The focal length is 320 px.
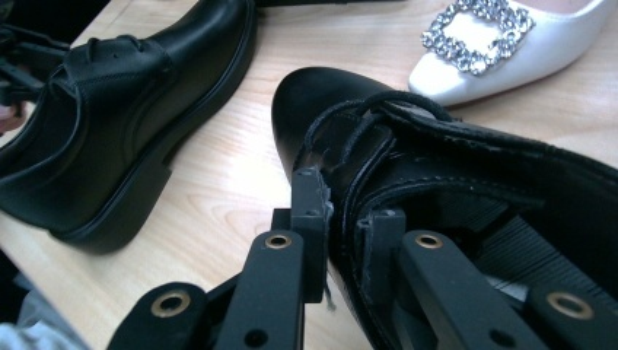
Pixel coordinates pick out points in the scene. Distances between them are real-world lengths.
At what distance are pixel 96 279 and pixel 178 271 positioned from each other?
84 millimetres

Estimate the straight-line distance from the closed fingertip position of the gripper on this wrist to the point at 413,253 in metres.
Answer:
0.048

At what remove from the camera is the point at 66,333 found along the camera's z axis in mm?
247

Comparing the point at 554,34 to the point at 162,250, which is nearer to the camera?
the point at 554,34

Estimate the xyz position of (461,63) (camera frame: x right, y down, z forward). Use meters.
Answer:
(0.091, -0.066, 0.188)

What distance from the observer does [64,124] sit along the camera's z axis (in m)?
0.235

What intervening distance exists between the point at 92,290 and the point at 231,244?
0.131m

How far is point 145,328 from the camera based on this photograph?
0.050 metres

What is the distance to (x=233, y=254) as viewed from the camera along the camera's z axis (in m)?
0.220

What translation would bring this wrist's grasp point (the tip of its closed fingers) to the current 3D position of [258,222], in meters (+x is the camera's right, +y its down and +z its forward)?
(-0.044, 0.027, 0.112)

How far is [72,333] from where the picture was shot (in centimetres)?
24.5

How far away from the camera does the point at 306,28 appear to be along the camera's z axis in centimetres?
31.1

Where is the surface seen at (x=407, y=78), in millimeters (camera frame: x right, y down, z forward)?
(74, -72, 236)

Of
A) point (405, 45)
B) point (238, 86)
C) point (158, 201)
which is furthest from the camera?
point (238, 86)

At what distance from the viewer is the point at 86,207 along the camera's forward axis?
232mm

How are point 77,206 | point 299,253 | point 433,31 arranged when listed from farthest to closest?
1. point 77,206
2. point 433,31
3. point 299,253

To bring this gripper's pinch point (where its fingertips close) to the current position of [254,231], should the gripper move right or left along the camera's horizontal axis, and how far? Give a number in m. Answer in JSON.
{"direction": "left", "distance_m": 0.047}

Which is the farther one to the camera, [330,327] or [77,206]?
[77,206]

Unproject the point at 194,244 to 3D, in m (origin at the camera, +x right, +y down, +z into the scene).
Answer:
(-0.085, 0.052, 0.237)

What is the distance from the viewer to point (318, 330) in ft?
0.578

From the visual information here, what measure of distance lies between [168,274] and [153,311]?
202 mm

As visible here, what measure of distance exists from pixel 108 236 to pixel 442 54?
275mm

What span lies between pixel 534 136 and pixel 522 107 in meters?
0.022

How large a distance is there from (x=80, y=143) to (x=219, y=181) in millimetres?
97

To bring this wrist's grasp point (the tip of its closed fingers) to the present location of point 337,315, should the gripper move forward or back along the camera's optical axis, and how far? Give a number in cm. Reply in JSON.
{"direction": "forward", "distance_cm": 6.4}

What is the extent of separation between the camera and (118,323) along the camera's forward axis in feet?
0.753
